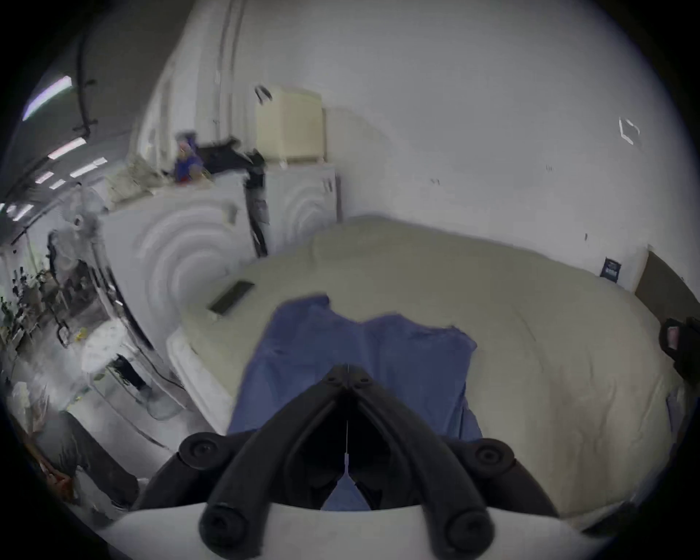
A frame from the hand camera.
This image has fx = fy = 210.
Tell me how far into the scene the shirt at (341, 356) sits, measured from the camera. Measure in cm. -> 34.9 centimetres from the camera.
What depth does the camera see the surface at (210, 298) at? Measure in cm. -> Looks like 48.6 centimetres.
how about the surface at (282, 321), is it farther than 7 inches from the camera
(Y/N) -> Y.
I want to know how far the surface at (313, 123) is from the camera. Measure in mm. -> Roughly 1023 millimetres.
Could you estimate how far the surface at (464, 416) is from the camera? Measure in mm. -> 239 millimetres, roughly.
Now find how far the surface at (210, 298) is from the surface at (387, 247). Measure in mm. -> I'd say 641 millimetres.
